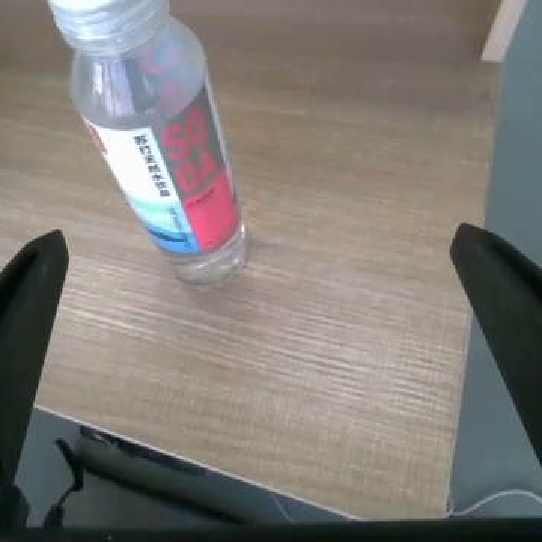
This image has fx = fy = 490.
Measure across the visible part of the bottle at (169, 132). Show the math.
Actual size: about 5.2 cm
Edge pixels: (100, 150), (217, 121)
Size in pixels = sqrt((217 - 100)^2 + (150 - 121)^2) = 121 px
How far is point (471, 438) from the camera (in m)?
0.881
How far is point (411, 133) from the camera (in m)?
0.366
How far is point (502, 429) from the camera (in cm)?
87.8
